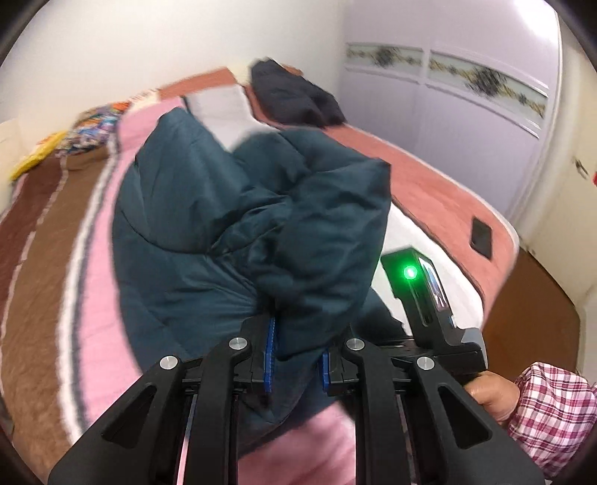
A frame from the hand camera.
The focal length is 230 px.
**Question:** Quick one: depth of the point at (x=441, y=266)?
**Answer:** 14.2 in

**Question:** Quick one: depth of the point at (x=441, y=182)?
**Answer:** 23.9 in

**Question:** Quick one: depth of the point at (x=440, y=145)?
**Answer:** 44.7 in

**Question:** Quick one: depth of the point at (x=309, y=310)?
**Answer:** 3.5 in

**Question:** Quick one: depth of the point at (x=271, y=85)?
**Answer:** 37.9 in

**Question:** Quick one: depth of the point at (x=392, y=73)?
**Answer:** 46.6 in

